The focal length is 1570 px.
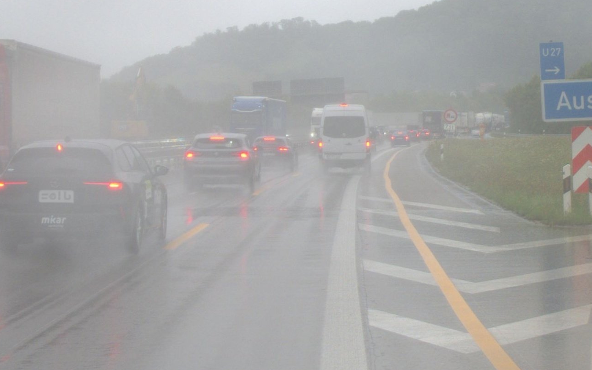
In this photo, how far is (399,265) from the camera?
28790 mm

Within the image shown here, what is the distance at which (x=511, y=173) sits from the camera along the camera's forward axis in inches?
1126

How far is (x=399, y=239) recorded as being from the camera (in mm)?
28874

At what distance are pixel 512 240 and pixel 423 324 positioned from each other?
87.7 inches

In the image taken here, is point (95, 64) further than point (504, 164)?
No

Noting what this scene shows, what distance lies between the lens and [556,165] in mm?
28460

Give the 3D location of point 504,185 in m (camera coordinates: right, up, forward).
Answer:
(3.81, -0.01, 28.60)

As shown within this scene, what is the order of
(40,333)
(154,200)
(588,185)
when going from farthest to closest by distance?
(588,185) > (154,200) > (40,333)

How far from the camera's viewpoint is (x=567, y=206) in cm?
2841

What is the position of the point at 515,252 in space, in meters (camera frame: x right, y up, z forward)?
(4.00, -1.22, 28.54)

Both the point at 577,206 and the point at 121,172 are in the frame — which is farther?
the point at 577,206

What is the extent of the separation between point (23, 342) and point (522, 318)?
12.9 meters

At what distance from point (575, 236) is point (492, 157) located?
205 centimetres

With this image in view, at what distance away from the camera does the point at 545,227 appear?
2848cm

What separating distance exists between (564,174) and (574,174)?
19 cm

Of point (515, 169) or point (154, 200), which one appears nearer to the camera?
point (154, 200)

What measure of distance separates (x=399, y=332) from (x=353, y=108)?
3011 cm

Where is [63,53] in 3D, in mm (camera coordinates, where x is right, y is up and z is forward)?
(-2615, 1477, 17781)

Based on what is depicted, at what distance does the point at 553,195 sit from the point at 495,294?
208cm

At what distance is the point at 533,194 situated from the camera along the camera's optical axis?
2855cm

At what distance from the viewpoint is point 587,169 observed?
2837 centimetres

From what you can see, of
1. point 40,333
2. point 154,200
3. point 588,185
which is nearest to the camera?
point 40,333

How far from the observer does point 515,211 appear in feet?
93.8
